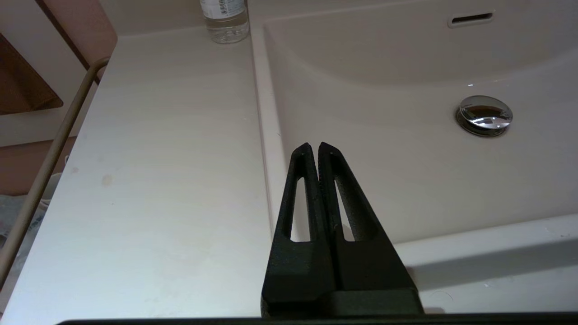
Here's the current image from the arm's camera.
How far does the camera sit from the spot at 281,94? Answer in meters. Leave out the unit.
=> 0.320
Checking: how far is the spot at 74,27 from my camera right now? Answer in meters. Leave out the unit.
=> 0.476
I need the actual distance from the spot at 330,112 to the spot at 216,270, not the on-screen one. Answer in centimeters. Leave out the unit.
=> 25.0
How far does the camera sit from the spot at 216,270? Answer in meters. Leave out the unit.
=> 0.243
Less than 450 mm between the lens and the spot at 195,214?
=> yes
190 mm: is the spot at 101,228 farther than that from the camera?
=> yes
